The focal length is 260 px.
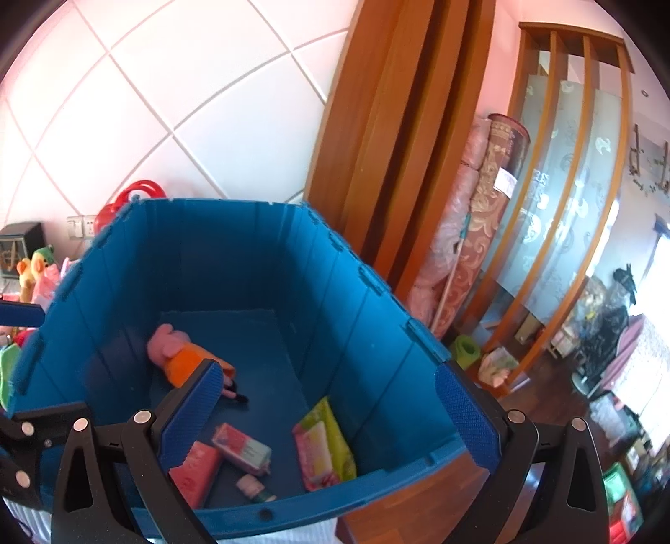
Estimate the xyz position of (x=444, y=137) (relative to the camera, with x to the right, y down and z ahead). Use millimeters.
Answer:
(376, -489, 689)

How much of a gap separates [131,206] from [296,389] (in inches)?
19.55

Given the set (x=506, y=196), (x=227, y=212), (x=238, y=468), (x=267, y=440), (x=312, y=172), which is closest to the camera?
(x=238, y=468)

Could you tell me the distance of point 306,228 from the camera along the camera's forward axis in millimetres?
530

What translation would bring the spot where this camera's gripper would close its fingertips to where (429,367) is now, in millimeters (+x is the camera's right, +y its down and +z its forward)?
(98, 46, 108)

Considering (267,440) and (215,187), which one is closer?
(267,440)

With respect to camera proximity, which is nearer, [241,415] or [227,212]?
[241,415]

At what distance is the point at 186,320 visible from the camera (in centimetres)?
57.1

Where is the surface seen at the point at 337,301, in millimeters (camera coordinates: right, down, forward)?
(11, 24, 401)

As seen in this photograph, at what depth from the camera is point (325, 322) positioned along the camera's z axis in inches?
17.01

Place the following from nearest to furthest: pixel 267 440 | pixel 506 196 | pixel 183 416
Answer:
pixel 183 416, pixel 267 440, pixel 506 196

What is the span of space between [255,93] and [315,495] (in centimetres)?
83.9

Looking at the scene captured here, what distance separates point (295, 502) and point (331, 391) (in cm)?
30.2

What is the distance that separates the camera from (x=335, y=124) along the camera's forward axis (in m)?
0.603

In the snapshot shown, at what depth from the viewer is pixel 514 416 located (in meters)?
0.062

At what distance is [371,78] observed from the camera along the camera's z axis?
543mm

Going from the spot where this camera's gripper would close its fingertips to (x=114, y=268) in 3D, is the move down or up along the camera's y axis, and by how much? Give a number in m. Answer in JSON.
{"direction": "up", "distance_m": 0.063}

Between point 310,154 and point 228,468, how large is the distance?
832mm

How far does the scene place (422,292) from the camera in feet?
3.395

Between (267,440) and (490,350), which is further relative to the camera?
(490,350)

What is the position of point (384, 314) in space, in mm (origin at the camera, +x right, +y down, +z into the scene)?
(65, 36, 306)

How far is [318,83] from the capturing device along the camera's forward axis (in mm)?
604

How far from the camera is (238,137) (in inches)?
24.89

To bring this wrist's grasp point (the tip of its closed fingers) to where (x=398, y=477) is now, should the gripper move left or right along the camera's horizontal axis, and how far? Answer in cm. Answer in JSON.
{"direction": "right", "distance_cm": 4.2}

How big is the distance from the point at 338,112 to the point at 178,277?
0.593 metres

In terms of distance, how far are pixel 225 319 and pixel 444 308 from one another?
904mm

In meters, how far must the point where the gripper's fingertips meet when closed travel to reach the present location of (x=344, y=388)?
0.266
